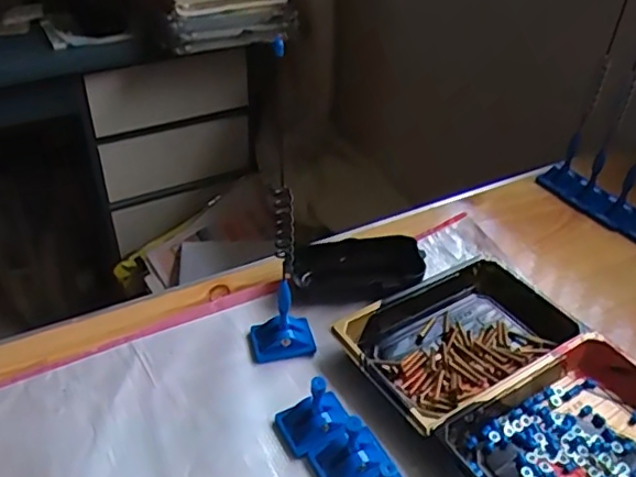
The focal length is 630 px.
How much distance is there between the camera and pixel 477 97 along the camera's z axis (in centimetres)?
128.3

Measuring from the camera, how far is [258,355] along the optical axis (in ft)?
1.50

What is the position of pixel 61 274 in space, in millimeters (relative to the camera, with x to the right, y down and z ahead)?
(-575, 80, 1407)

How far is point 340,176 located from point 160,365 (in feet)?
3.04

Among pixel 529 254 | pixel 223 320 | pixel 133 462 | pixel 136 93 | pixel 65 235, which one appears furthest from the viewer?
pixel 65 235

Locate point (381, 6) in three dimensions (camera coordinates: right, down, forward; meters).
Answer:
(0.124, -0.456, 1.231)

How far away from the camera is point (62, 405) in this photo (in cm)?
41.7

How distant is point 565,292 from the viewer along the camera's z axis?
52.6 centimetres

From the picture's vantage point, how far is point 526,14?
1.18 metres

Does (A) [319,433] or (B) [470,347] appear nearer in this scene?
(A) [319,433]

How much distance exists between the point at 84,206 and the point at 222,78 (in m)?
0.39

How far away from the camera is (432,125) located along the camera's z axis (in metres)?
1.31

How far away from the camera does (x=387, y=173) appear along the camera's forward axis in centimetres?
135.1

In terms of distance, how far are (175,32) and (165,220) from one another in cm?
41.2

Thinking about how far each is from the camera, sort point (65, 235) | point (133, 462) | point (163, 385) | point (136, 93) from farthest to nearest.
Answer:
point (65, 235)
point (136, 93)
point (163, 385)
point (133, 462)

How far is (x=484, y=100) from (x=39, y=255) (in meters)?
1.03

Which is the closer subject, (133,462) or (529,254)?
(133,462)

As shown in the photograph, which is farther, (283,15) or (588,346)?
(283,15)

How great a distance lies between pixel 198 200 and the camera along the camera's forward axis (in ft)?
4.34

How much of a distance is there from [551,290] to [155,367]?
1.072 ft

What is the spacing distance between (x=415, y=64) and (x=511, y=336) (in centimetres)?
90.7

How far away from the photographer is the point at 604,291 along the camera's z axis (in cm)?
53.4

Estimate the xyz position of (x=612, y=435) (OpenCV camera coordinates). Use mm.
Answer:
(192, 129, 410)
